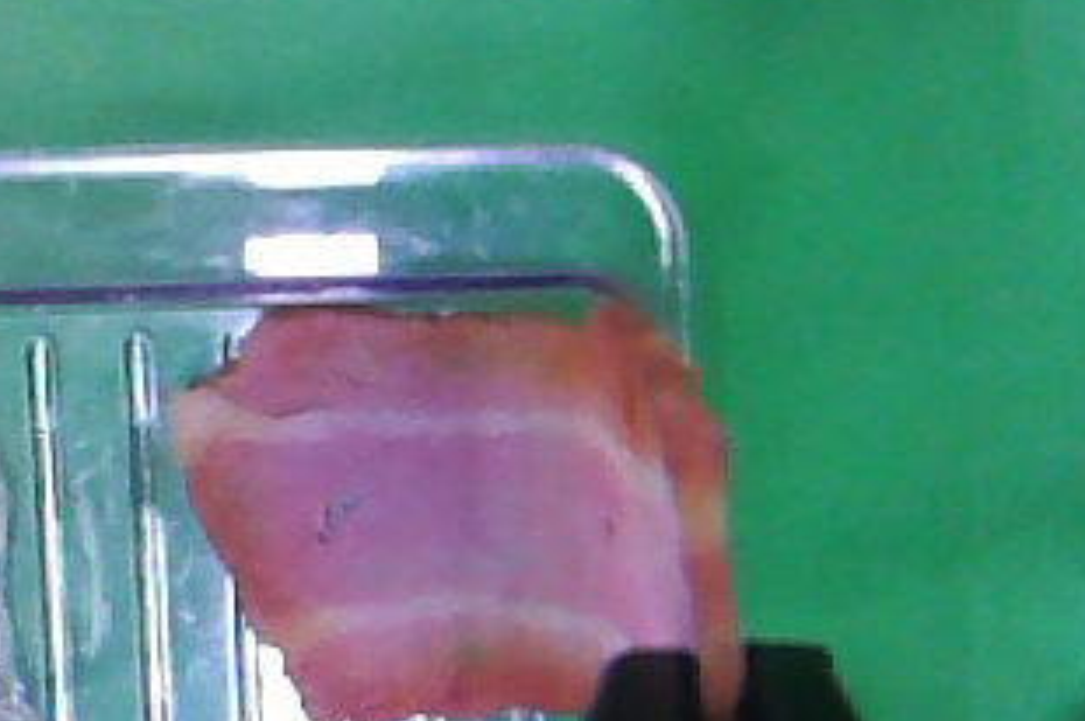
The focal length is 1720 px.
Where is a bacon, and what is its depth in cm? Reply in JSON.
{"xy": [456, 509], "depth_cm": 19.8}
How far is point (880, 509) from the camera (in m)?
0.211
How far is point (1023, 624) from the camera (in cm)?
21.4
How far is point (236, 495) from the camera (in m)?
0.202
